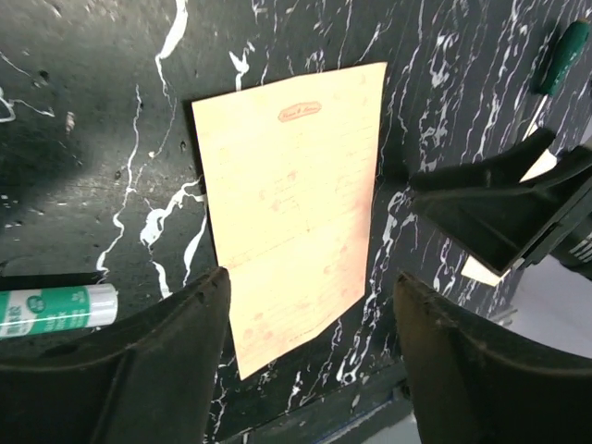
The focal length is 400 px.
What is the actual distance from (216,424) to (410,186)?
0.832ft

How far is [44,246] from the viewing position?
180 millimetres

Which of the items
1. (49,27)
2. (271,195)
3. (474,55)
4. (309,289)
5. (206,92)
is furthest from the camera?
(474,55)

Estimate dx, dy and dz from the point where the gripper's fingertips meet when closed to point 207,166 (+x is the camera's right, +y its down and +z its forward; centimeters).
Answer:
(-5.2, -4.8, 6.5)

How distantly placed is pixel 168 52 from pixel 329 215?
159 millimetres

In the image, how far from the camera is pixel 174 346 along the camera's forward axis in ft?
0.302

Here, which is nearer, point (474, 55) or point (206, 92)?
point (206, 92)

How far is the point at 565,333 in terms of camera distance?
2.435ft

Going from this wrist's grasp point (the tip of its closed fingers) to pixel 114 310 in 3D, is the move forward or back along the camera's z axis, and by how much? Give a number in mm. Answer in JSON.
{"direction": "forward", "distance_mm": 44}

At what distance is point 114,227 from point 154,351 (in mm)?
134

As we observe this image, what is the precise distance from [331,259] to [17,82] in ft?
0.749

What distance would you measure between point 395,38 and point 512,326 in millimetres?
751

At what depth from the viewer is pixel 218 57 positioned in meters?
0.199

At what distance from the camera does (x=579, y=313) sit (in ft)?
2.370

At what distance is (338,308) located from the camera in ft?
1.157

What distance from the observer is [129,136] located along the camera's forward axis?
186 mm

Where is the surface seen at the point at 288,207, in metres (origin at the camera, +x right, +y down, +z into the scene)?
(-0.005, -0.009, 0.267)

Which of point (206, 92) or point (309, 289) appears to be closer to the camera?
point (206, 92)

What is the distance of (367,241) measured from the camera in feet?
1.134

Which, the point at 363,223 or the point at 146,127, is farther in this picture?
the point at 363,223

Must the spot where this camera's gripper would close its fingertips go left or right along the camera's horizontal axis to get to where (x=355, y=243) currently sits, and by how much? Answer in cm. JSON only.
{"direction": "right", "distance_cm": 4.5}

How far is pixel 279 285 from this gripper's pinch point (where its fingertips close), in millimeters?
145

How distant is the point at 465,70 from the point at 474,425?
1.152 feet

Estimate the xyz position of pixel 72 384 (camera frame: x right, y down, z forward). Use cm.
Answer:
(-3.0, 2.2, 5.4)

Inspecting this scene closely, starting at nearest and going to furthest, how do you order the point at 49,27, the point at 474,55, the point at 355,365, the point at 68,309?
the point at 49,27
the point at 68,309
the point at 474,55
the point at 355,365

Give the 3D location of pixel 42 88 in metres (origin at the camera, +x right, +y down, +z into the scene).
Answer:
(-0.098, -0.052, 0.158)

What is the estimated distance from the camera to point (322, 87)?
24.7cm
